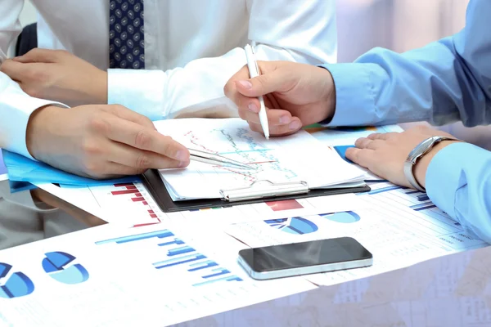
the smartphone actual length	11.1 cm
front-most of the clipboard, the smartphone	the smartphone
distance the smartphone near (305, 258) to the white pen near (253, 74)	36.0 cm
